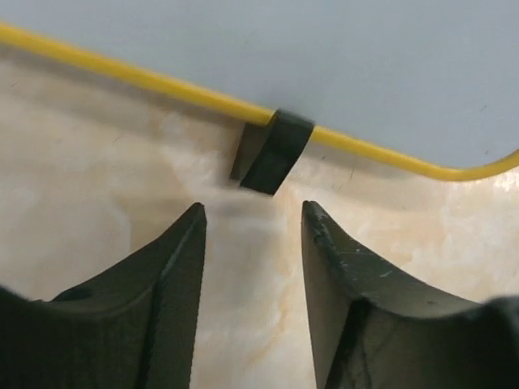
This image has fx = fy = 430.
Which side would I find the whiteboard located at 425,31 on relative to my fingers, left or right? Answer in JSON. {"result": "right"}
Would the gripper still be short of the whiteboard located at 425,31 after advancing 0.8 centimetres in the direction it points? Answer in JSON. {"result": true}
